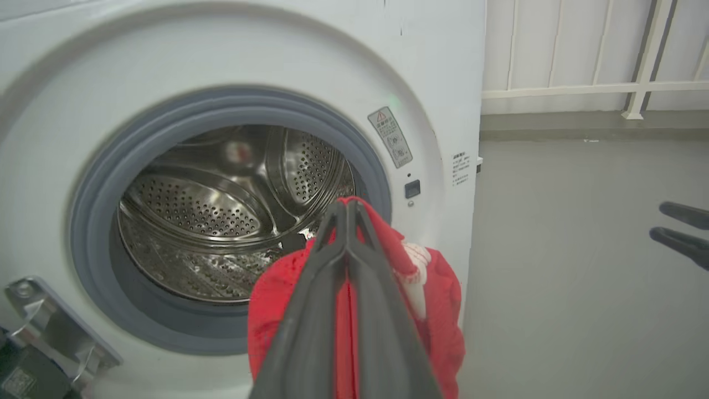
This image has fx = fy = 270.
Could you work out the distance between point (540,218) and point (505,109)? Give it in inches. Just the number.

36.2

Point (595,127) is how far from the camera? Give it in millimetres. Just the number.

1325

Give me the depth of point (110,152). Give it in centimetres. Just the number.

21.9

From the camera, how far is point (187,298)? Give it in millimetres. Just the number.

388

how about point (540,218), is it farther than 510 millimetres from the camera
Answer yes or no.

Yes

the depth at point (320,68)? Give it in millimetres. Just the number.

253

